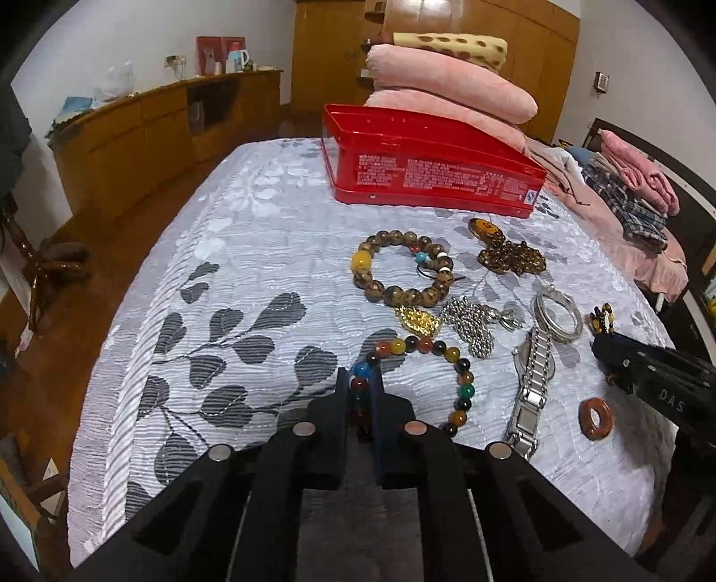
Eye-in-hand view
Checking the spot at pixel (x=215, y=278) against the red tin box at (x=430, y=166), the farther from the camera turns out to be the red tin box at (x=430, y=166).
When the grey leaf-patterned bedspread at (x=233, y=251) and the spot at pixel (x=319, y=306) are compared by camera distance, the farther is the grey leaf-patterned bedspread at (x=233, y=251).
The distance of the silver watch at (x=533, y=381) from the grey leaf-patterned bedspread at (x=233, y=251) is about 210 mm.
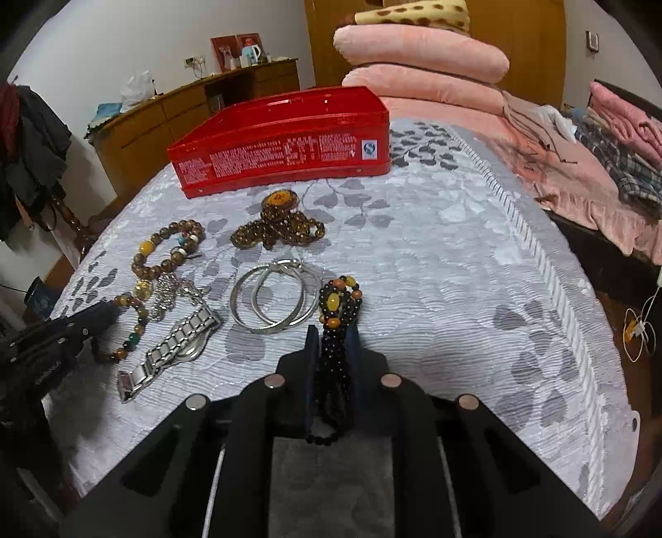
Checking the watch at (x=174, y=352) against the tin at (x=286, y=145), the farther from the camera turns out to be the tin.
When the spot at pixel (x=487, y=114) and the bed at (x=476, y=257) are compared by camera distance, the farther is the spot at pixel (x=487, y=114).
The distance of the spot at pixel (x=533, y=351) from the tin at (x=286, y=145) is about 261 mm.
